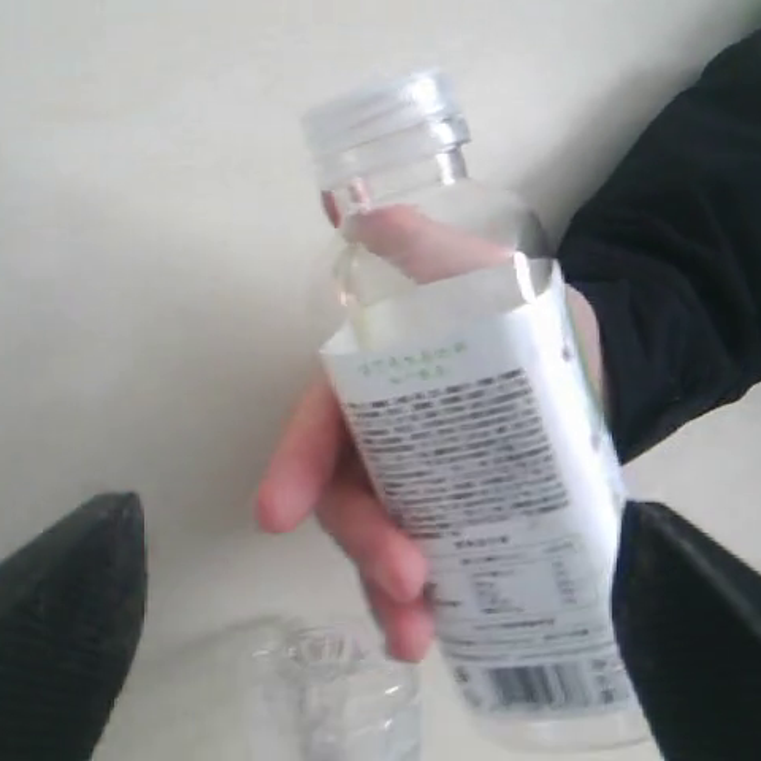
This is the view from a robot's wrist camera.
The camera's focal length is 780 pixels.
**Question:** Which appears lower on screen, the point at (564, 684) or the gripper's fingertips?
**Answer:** the point at (564, 684)

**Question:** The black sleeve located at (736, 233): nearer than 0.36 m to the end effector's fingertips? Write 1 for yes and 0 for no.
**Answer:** 1

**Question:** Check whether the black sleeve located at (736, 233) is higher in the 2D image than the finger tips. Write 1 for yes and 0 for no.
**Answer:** 1

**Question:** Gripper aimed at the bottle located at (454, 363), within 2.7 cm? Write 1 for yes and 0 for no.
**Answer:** 1

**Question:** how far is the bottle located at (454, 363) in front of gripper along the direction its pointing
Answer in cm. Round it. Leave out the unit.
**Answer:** 5

